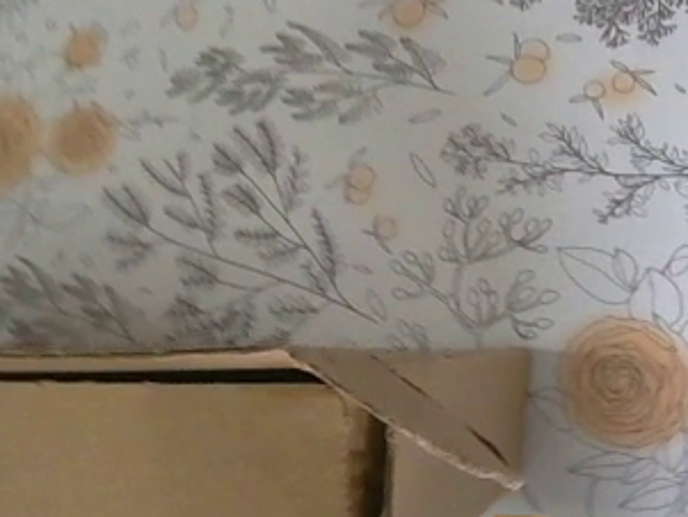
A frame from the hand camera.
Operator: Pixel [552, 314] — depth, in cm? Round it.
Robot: 28 cm
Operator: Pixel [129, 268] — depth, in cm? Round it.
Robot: 34 cm
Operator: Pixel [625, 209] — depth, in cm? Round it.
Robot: 28 cm
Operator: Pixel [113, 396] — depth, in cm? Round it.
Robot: 16 cm
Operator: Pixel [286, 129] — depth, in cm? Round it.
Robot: 32 cm
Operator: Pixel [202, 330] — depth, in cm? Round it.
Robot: 32 cm
